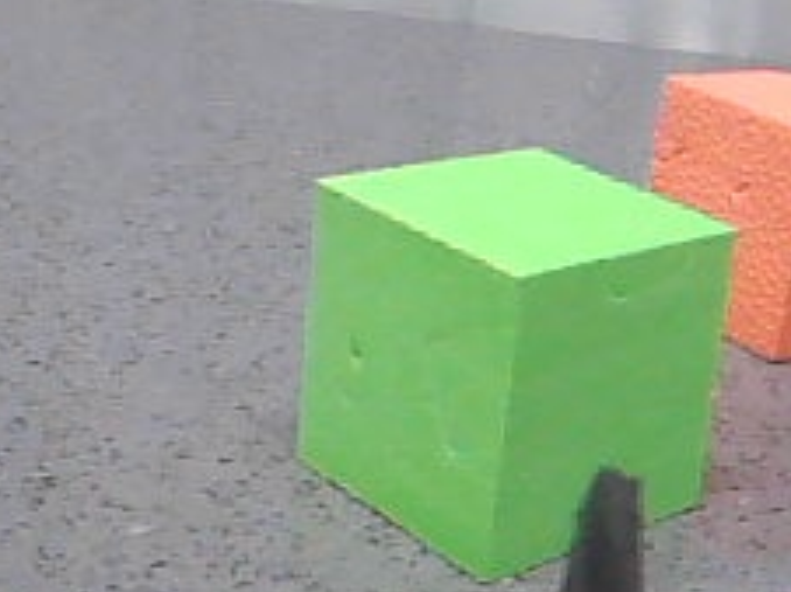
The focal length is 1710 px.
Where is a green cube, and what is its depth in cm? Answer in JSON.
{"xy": [509, 352], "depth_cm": 30.3}
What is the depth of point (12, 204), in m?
0.48
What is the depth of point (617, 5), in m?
0.78
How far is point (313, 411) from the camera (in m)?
0.35
